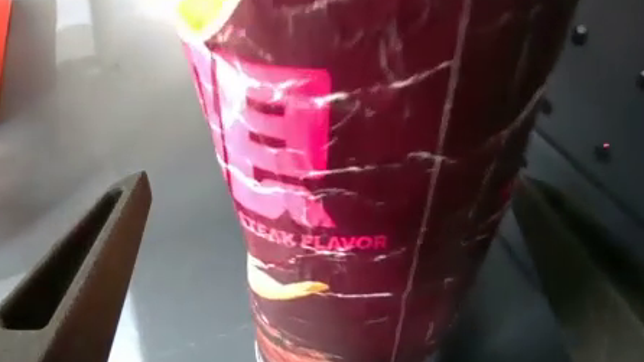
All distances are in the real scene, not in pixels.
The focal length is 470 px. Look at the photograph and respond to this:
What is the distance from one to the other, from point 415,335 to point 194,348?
105 mm

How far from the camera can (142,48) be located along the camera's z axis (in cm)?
30.9

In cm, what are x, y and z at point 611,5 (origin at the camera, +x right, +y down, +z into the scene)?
(7.5, -4.6, 12.8)

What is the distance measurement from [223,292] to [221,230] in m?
0.032

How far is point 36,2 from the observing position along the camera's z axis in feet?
1.174

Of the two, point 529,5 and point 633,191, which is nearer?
point 529,5

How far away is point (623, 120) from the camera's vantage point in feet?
0.440

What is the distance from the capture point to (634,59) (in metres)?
0.126

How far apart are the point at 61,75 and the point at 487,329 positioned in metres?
0.281

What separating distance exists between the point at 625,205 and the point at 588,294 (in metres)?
0.063

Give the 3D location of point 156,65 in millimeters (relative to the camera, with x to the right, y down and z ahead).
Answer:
(-104, -73, 295)

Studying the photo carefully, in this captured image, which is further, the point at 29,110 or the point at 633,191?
the point at 29,110

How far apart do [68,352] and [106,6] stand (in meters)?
0.337

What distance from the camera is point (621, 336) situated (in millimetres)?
82

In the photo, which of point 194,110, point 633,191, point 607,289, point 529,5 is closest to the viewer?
point 529,5

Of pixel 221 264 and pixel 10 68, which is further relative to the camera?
pixel 10 68

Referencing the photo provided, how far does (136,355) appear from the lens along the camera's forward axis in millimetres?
171

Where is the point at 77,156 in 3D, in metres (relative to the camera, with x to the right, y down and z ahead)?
(-0.129, -0.013, 0.242)

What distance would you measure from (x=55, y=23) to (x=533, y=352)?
0.361m

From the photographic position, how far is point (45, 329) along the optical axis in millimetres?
73

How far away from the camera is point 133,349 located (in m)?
0.173

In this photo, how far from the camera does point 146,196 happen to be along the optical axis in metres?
0.119

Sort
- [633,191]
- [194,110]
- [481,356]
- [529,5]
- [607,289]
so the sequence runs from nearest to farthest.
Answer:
[529,5] → [607,289] → [633,191] → [481,356] → [194,110]
